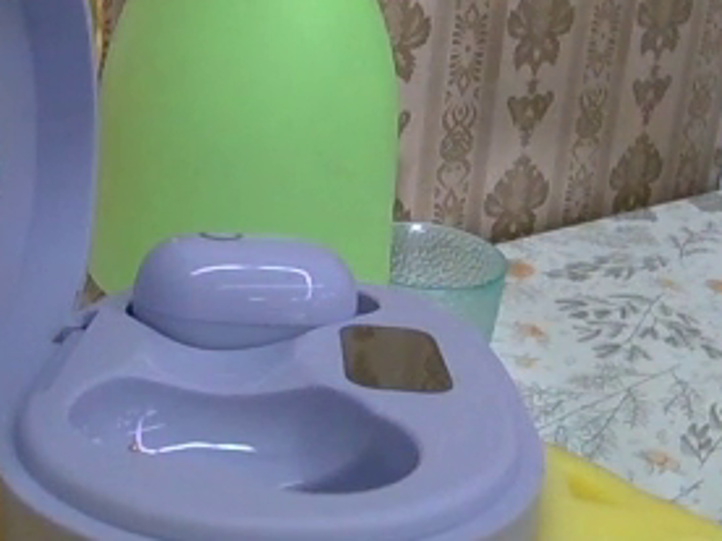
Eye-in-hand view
Estimate depth: the point at x=349, y=181. A rough figure will do.
0.25 m.
Need the farther of the point at x=330, y=82 and the point at x=446, y=445 from the camera.
The point at x=330, y=82.
the depth at the point at x=364, y=411? A rough figure will do.
0.08 m.
